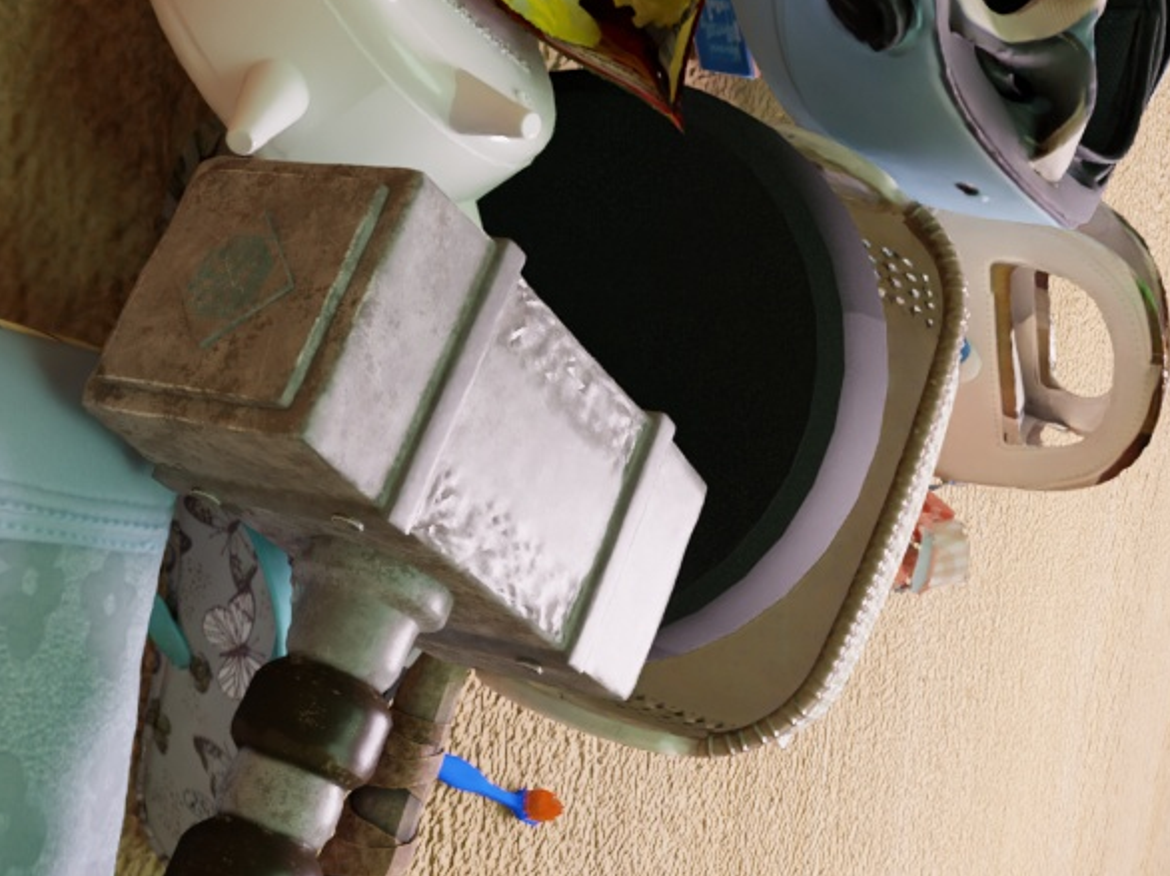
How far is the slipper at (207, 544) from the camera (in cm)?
57.2
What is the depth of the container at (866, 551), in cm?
75.7
